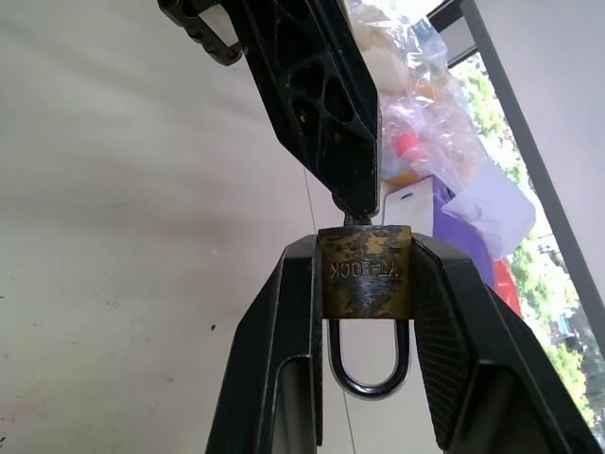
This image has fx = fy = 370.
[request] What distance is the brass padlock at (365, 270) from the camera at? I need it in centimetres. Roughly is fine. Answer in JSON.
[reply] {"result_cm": 9}
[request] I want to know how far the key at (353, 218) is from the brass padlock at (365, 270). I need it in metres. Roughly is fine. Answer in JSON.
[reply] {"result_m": 0.02}
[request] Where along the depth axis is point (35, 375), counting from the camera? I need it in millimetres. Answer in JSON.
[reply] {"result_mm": 154}
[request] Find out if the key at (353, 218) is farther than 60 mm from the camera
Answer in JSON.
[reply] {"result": true}
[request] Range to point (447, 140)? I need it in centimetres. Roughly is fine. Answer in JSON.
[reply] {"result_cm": 48}
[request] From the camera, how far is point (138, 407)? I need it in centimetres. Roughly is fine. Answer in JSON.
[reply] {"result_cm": 18}
